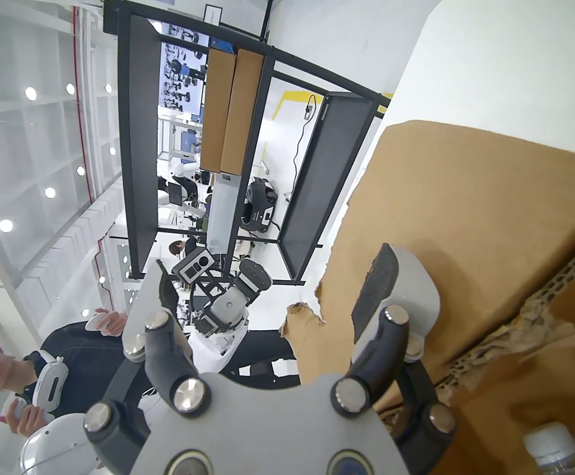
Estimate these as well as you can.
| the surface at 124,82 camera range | 45.0 cm |
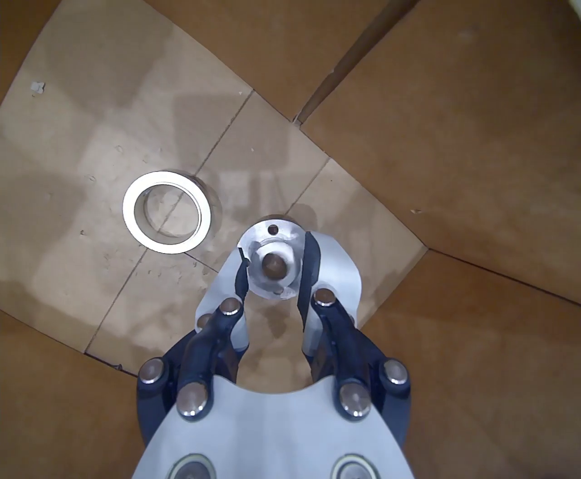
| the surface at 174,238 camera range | 14.6 cm |
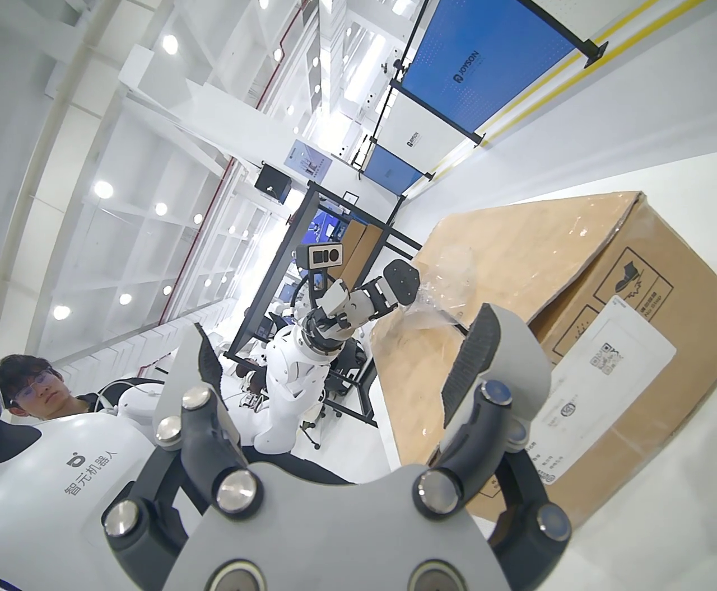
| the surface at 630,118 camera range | 108.0 cm |
